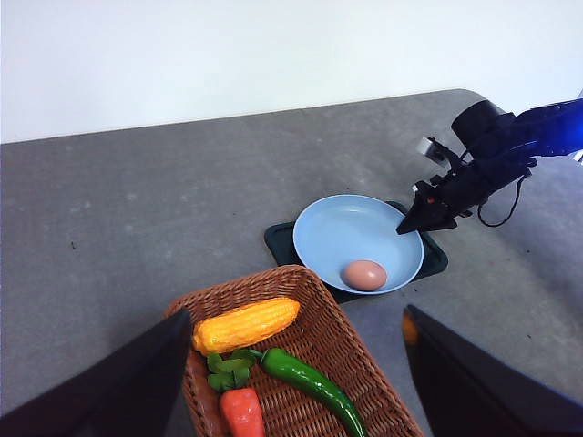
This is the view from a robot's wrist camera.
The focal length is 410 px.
Which one is closer to the lens, the spot at (x=562, y=35) or the spot at (x=127, y=392), in this image?

The spot at (x=127, y=392)

I want to know how far the spot at (x=430, y=353) is from the camera. [inches] Roughly is fine. Write numbers in words.

Four inches

Give me the range from the camera to the spot at (x=215, y=301). [inches] Roughly is fine. Write numbers in words.

Twenty inches

Is the spot at (x=167, y=27) nearer than 15 inches to the camera or not? True or false?

False

Let me know the depth of the spot at (x=418, y=268). [inches] Roughly is fine. Write numbers in words.

Twenty-four inches

The spot at (x=167, y=27) and the spot at (x=562, y=35): distance (inches)? Roughly is fine. Write numbers in words.

Forty-five inches

From where this photo was taken, how far away is the spot at (x=144, y=288) (inches)? Roughly is fine. Write numbers in words.

Twenty-two inches

